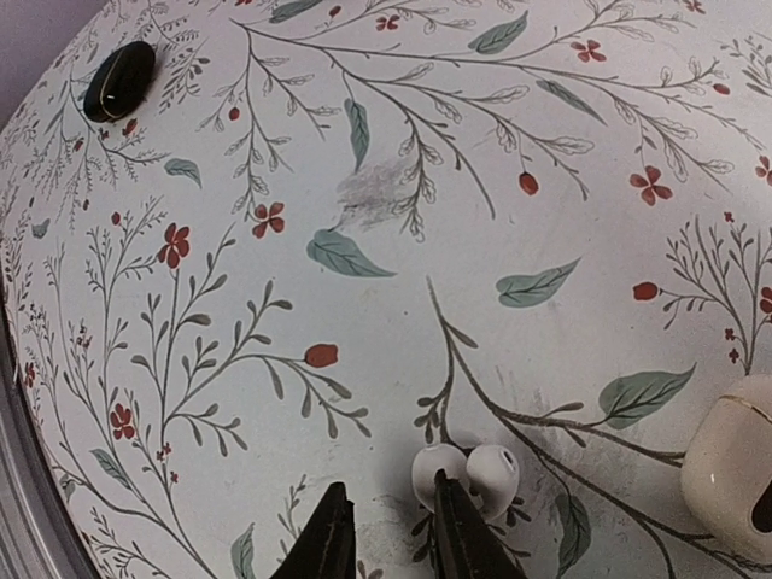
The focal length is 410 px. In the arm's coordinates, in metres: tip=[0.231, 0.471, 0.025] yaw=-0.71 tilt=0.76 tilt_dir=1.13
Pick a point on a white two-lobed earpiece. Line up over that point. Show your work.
White two-lobed earpiece: pixel (491, 469)
Spot straight below the gripper: (407, 485)
Error right in the picture ≈ 0.025 m
Error up in the picture ≈ 0.005 m
Picture right, in the arm's axes = (cos(yaw), sin(yaw)) = (cos(-0.71), sin(-0.71)) = (0.758, -0.652)
Picture up, in the arm's axes = (-sin(yaw), cos(yaw)) = (0.652, 0.758)
Move = error right · picture right + error up · picture up = 0.025 · (0.758, -0.652) + 0.005 · (0.652, 0.758) = (0.022, -0.013) m
Target = tip + move = (0.231, 0.471) + (0.022, -0.013) = (0.253, 0.458) m
Length of the move = √(0.022² + (-0.013)²) = 0.026 m
Already lined up (within 0.02 m)? 0.026 ≥ 0.02, so no
